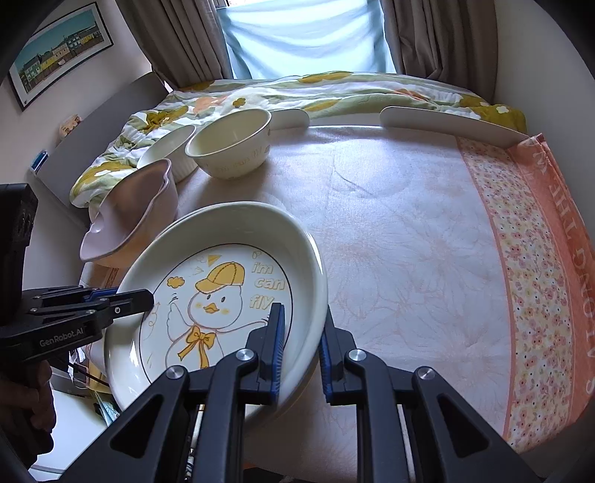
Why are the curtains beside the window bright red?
The curtains beside the window are actually grey-brown, not bright red.
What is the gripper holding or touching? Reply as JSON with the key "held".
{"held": "white plate with a yellow duck design"}
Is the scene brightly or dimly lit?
Fairly bright, with window daylight
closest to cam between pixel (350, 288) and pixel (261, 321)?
Pixel (261, 321)
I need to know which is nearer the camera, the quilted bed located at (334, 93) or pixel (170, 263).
Pixel (170, 263)
